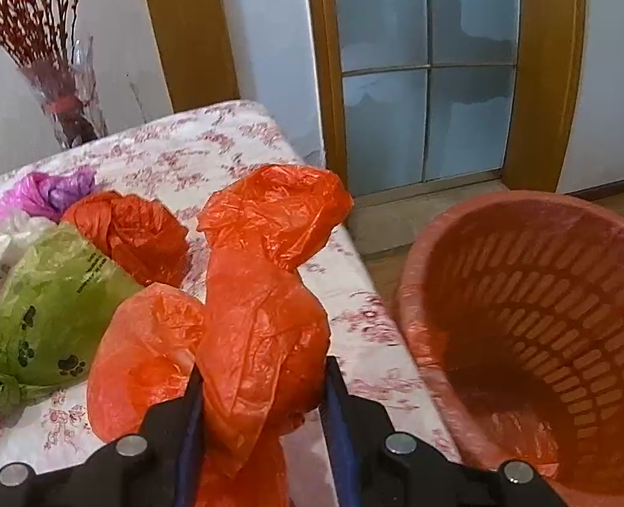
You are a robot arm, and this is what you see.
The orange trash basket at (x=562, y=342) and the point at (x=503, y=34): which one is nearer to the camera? the orange trash basket at (x=562, y=342)
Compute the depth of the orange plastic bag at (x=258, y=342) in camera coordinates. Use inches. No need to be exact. 4 inches
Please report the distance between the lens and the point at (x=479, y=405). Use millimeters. 402 millimeters
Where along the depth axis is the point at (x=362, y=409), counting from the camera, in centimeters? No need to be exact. 9 centimeters
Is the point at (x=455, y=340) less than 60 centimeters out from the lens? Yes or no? yes
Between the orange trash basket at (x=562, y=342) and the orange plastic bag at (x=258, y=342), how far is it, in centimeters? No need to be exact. 41 centimeters
